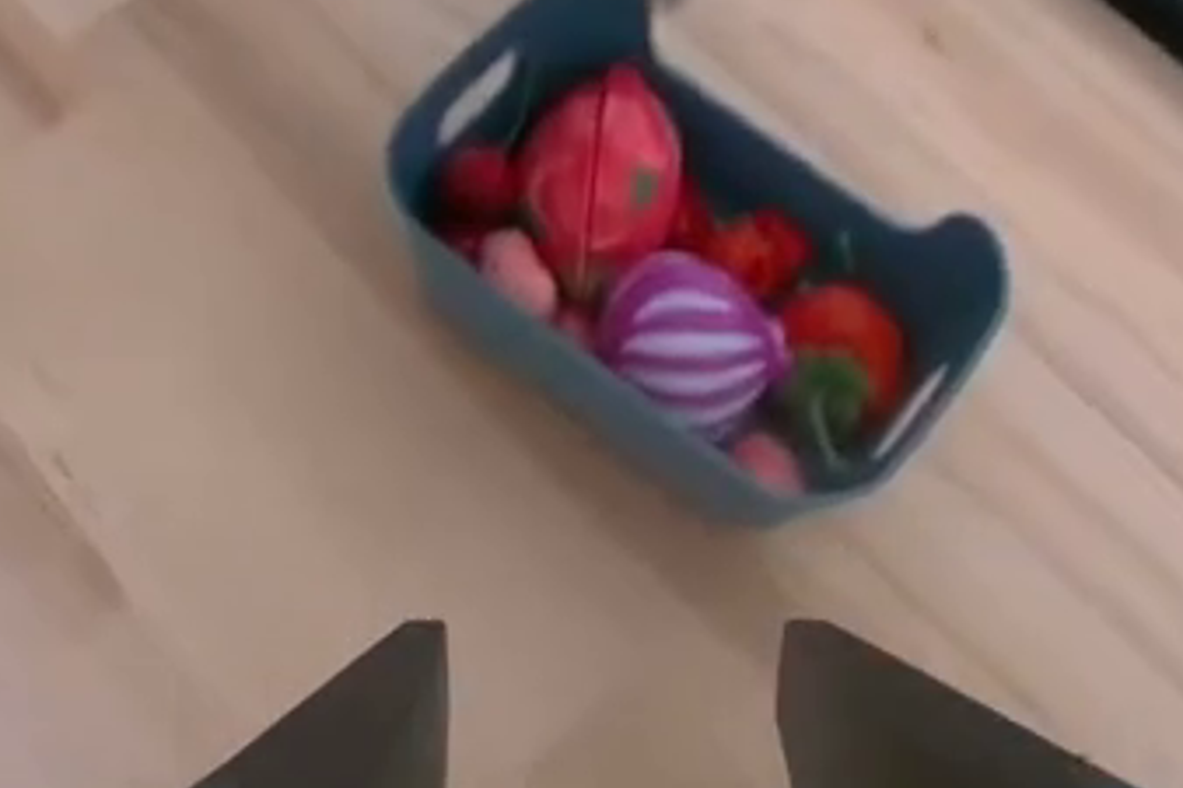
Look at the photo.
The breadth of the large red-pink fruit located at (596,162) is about 2.0 inches.
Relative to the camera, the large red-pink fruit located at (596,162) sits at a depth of 12.3 inches.
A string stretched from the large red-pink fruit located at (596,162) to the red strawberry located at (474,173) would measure 1.4 inches.
